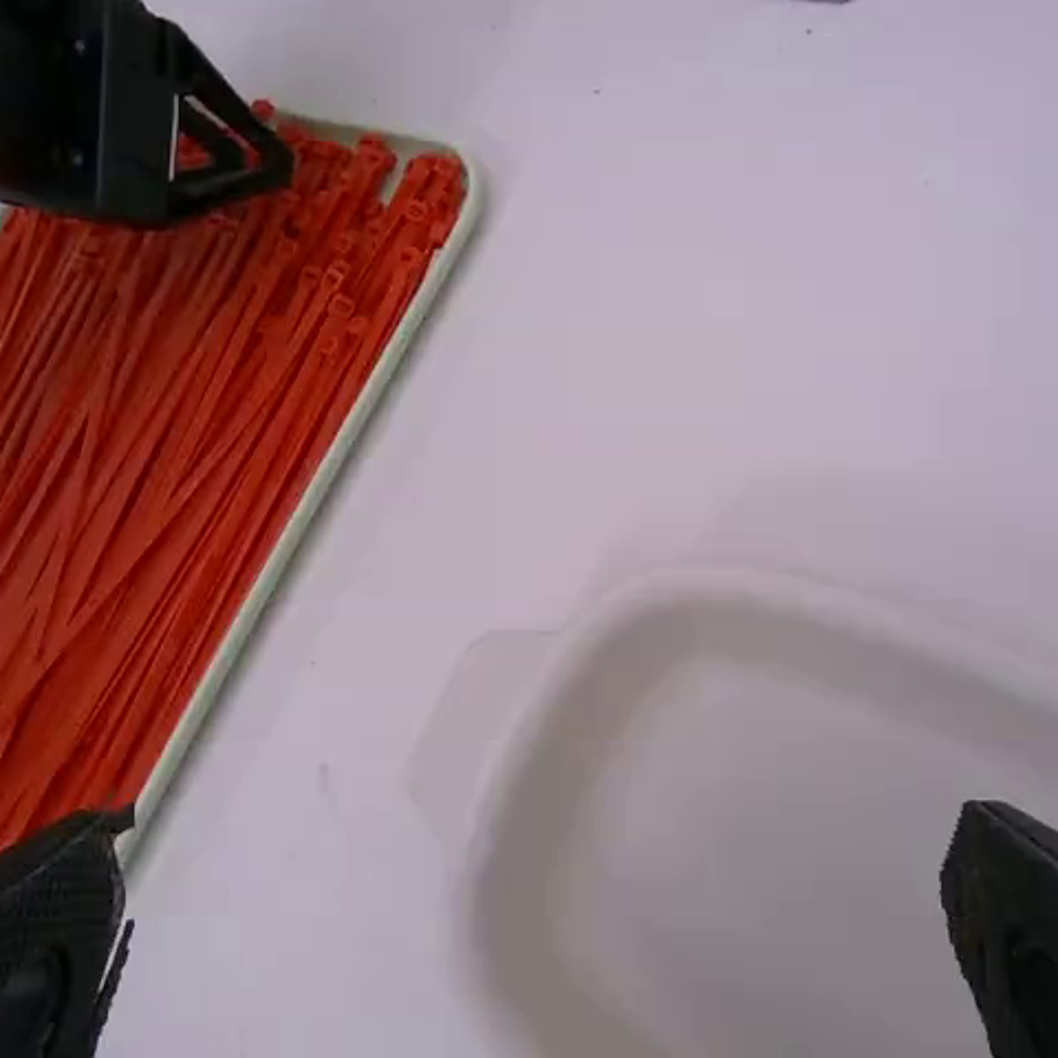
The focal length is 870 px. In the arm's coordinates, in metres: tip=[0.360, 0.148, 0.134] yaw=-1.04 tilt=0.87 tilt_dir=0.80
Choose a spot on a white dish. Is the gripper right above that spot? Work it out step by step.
White dish: pixel (818, 629)
Where the gripper would land: (727, 870)
Gap right in the image ~ 0.033 m
Gap up in the image ~ 0.060 m
Image right, in the arm's axes = (cos(yaw), sin(yaw)) = (cos(-1.04), sin(-1.04)) = (0.506, -0.862)
Image up, in the arm's axes = (-sin(yaw), cos(yaw)) = (0.862, 0.506)
Move = gap right * image right + gap up * image up = 0.033 * (0.506, -0.862) + 0.060 * (0.862, 0.506) = (0.068, 0.002) m
Goal = tip + move = (0.360, 0.148) + (0.068, 0.002) = (0.428, 0.150) m
Distance to move = sqrt(0.068**2 + 0.002**2) = 0.068 m
Lined up (within 0.02 m)? 0.068 >= 0.02, so no
